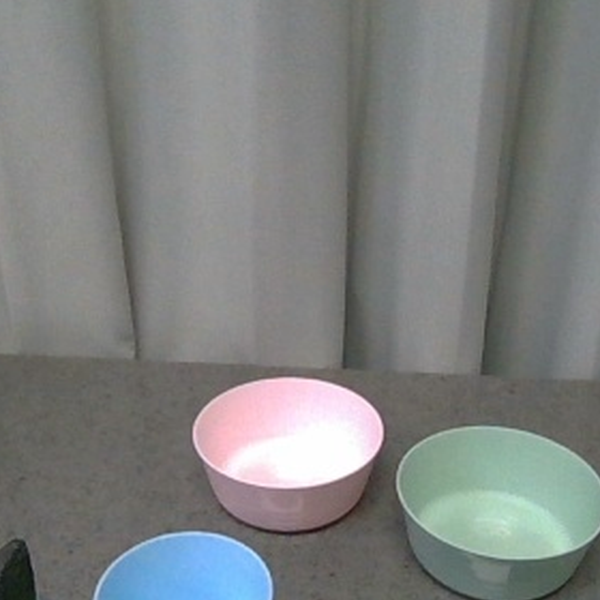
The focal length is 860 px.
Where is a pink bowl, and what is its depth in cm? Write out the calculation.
Pixel: (288, 446)
Edges: (198, 454), (376, 454)
Size in the image = 376 - 198 = 178 px
Actual size ≈ 11.2 cm
Distance = focal length · actual size / size in the image = 860 · 11.2 / 178 = 54.1 cm
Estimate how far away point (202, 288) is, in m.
0.672
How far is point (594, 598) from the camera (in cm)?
47.1
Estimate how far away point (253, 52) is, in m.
0.561
